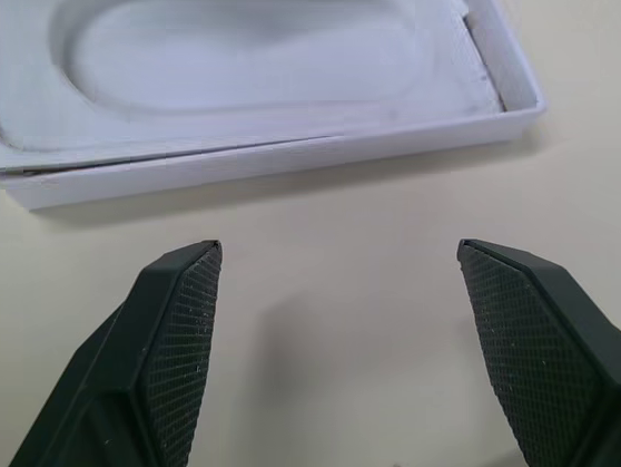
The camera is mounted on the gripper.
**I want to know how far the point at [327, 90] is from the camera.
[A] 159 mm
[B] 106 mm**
[A]

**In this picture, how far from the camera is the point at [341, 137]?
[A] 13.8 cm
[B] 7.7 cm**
[A]

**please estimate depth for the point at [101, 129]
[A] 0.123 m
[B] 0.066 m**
[A]

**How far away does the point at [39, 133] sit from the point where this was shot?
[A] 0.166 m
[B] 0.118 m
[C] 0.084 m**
[B]

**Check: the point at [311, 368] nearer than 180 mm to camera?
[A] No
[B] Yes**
[B]

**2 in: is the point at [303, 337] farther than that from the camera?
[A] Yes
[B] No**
[A]

